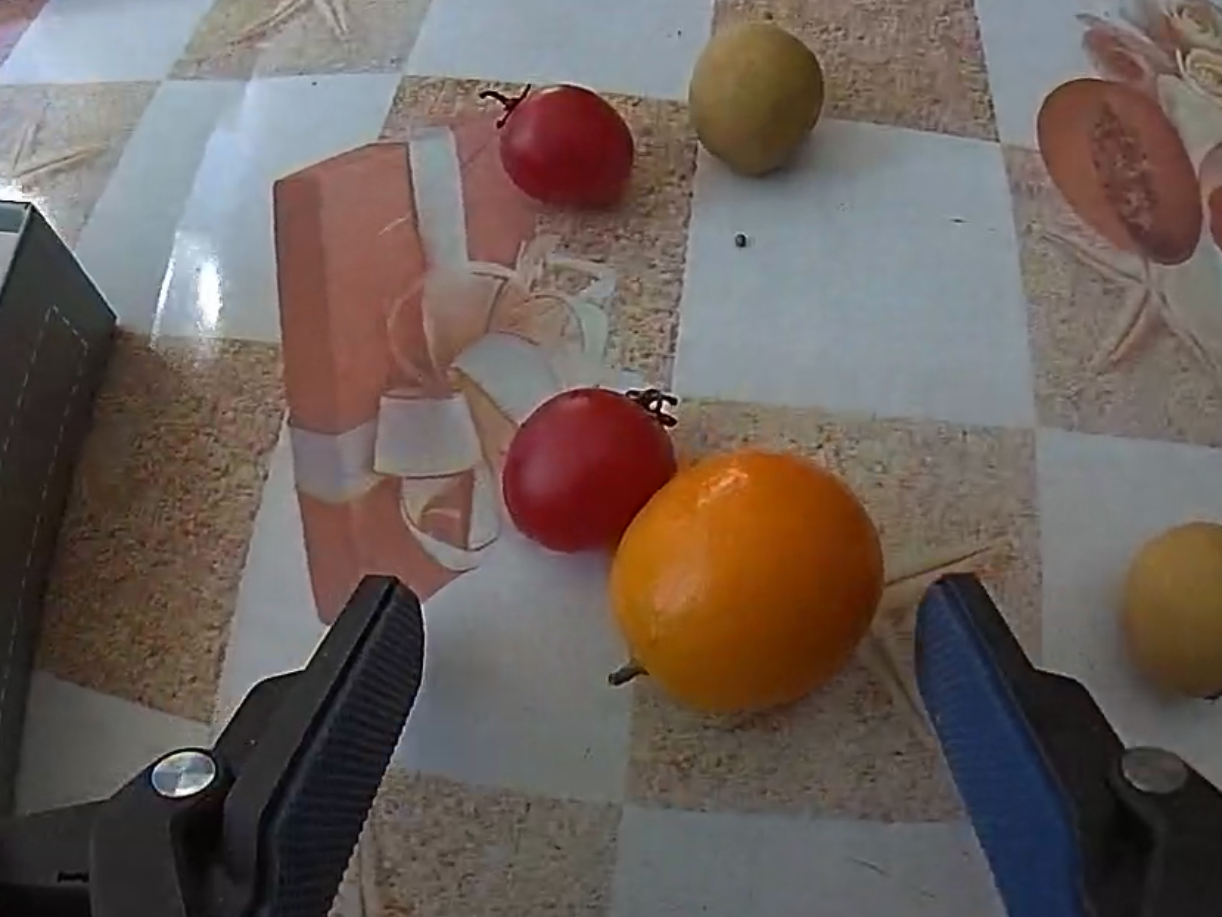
If the robot picked up the orange located at (746, 583) and set it down at the greenish-brown fruit located at (756, 96), would the object move farther from the camera or closer to the camera? -> farther
what's the camera-frame offset from the greenish-brown fruit located at (756, 96) to the red tomato located at (587, 469) (left/right, up/down, forward/back)? -> 0.027 metres left, then 0.062 metres down, then 0.033 metres back
On screen, is the orange located at (746, 583) positioned down or up compared with the greenish-brown fruit located at (756, 96)? -> down
With the gripper camera view in mind, would the greenish-brown fruit located at (756, 96) be narrower than 0.01 metres? Answer yes or no. -> no
